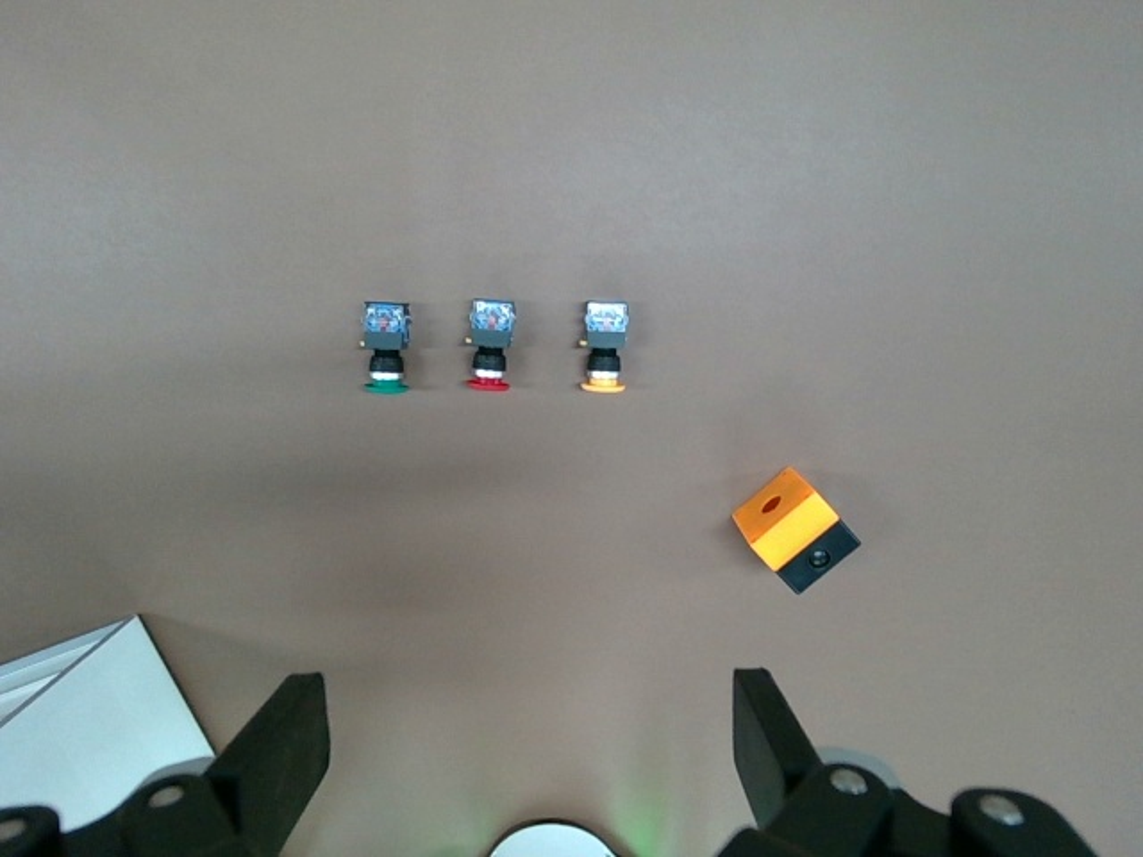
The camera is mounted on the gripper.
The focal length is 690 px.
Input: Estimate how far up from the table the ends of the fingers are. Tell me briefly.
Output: The tips are 46.9 cm up.
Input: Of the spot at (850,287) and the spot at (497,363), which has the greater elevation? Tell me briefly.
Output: It's the spot at (497,363).
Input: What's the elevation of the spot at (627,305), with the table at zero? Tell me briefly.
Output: Its height is 2.2 cm.
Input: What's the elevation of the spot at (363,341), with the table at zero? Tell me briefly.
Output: It's 2.4 cm up.
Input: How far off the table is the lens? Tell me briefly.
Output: The camera is at 61.3 cm.
